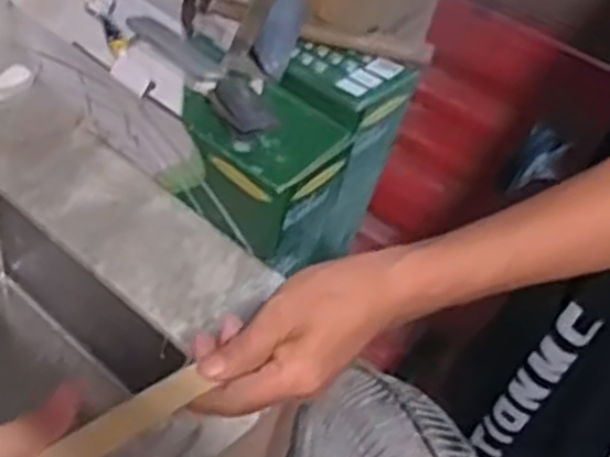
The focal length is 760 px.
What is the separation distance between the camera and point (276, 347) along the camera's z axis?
44.6 centimetres

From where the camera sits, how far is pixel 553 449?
103.1cm

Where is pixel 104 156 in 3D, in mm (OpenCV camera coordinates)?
(-258, -93, 963)

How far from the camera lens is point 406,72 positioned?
3.029 ft

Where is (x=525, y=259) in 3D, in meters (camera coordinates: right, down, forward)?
(0.116, 0.020, 0.472)

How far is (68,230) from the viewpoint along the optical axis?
87.0cm

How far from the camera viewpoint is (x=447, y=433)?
1.888 feet

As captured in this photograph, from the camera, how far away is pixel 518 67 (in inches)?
61.21

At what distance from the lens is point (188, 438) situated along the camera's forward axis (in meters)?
0.716

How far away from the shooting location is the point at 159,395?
1.417 feet

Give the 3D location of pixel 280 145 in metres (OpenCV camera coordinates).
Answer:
(-0.032, -0.083, 0.825)

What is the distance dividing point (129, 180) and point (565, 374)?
543 millimetres

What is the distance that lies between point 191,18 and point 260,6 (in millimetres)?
90

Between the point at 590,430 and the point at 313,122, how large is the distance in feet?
1.674

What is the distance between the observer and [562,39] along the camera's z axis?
4.991 ft
